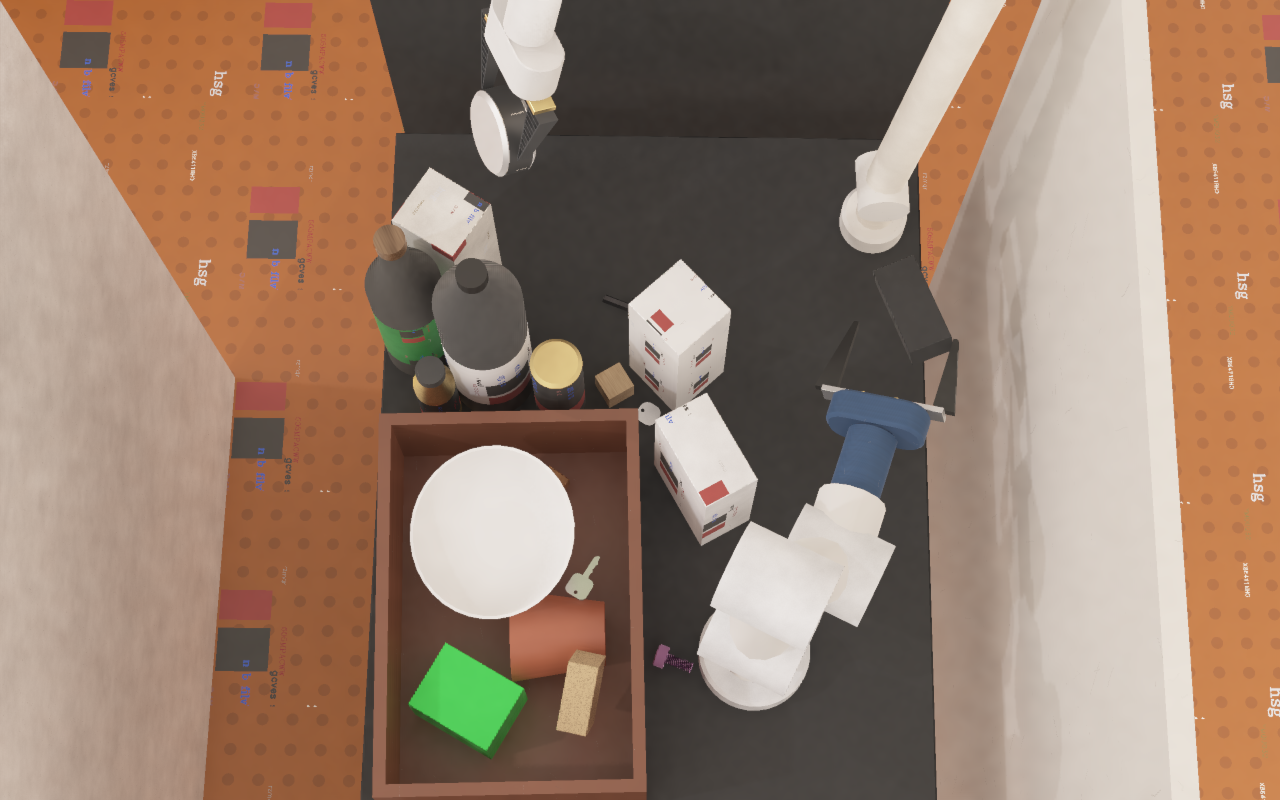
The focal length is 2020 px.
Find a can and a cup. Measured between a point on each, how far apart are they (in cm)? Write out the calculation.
Can: pixel (557, 376), depth: about 202.6 cm
Cup: pixel (555, 635), depth: about 199.6 cm
Difference in the image plane: about 25.6 cm
Depth difference = 202.6 - 199.6 = 3.0 cm
Total distance = sqrt(difference in the image plane^2 + depth difference^2) = sqrt(25.6^2 + 3.0^2) = 25.8 cm
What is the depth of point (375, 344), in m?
3.170
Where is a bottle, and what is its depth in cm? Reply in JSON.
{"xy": [435, 386], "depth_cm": 203.5}
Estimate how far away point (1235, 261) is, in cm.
321.2
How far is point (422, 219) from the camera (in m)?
2.016
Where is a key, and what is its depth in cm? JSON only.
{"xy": [582, 582], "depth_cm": 203.2}
